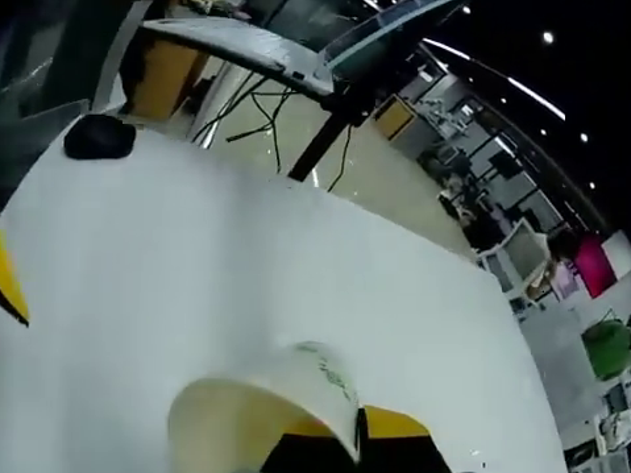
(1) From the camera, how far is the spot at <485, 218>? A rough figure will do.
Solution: Depth: 341 centimeters.
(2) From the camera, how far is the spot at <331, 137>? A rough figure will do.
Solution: Depth: 49 centimeters.
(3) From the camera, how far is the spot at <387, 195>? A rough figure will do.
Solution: Depth: 272 centimeters.
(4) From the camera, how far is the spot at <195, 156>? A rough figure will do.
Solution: Depth: 34 centimeters.
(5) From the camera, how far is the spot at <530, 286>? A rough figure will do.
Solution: Depth: 146 centimeters.
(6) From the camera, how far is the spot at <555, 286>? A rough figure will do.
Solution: Depth: 184 centimeters.
